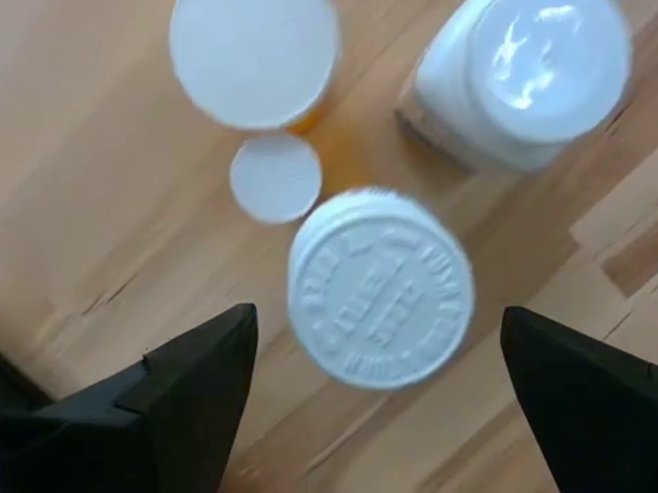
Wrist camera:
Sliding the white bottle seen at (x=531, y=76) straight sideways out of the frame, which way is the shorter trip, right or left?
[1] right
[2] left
[1] right
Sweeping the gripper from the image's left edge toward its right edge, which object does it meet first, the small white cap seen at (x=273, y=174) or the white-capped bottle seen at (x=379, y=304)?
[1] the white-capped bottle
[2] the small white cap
[2] the small white cap
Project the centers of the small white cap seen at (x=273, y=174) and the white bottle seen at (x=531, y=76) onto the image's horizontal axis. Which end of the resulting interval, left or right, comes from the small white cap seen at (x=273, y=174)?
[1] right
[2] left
[2] left
